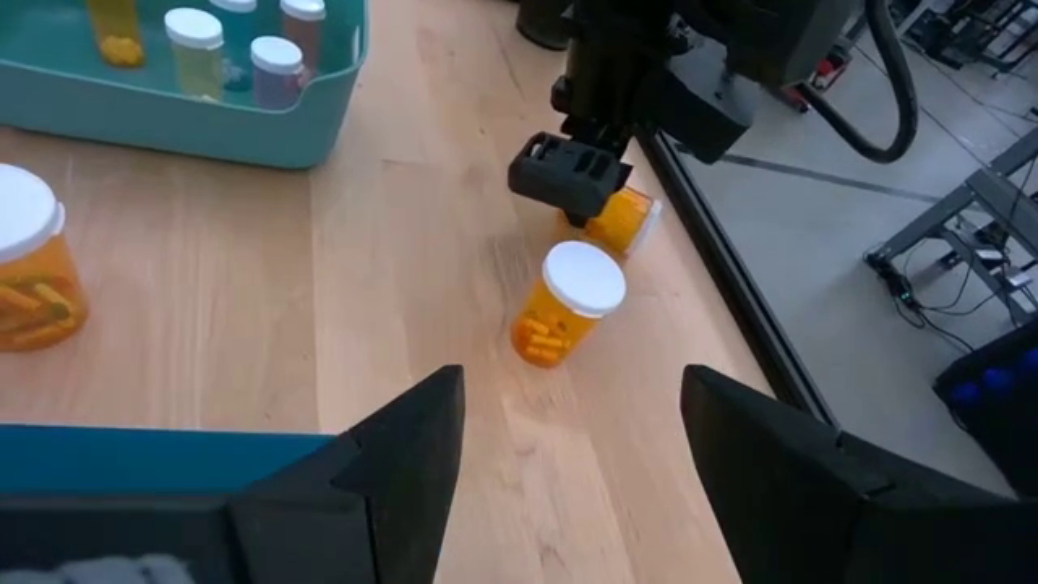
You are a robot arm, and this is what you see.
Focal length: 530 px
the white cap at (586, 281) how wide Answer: 4.5 centimeters.
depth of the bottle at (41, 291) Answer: 20.0 centimeters.
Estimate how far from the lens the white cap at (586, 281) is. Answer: 26.7 centimeters.
